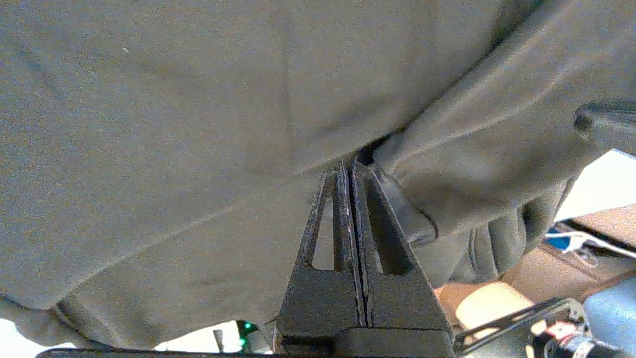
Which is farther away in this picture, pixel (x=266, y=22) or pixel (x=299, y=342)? Probably pixel (x=266, y=22).
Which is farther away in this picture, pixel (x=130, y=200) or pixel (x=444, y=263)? Probably pixel (x=444, y=263).
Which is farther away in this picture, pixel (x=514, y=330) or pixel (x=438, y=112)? Probably pixel (x=514, y=330).
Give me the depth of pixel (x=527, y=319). The depth is 18.1 inches.
